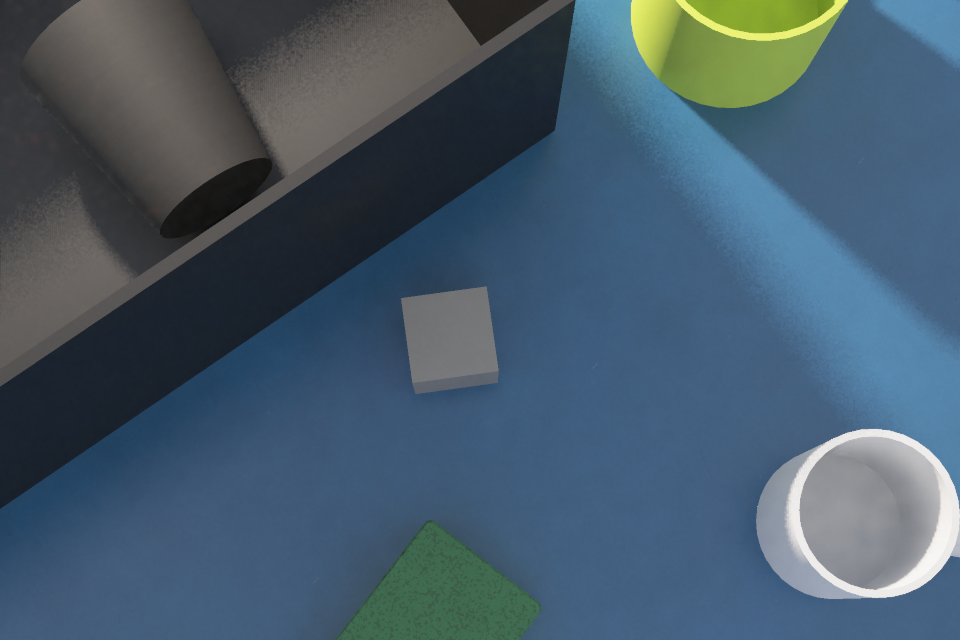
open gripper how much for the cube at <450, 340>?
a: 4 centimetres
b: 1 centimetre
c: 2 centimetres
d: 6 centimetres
a
